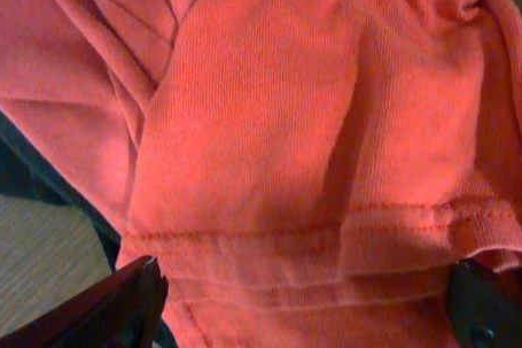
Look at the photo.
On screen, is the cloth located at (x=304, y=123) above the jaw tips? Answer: yes
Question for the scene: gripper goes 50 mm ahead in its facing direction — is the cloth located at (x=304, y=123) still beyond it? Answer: no
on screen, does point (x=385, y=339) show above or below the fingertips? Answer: below
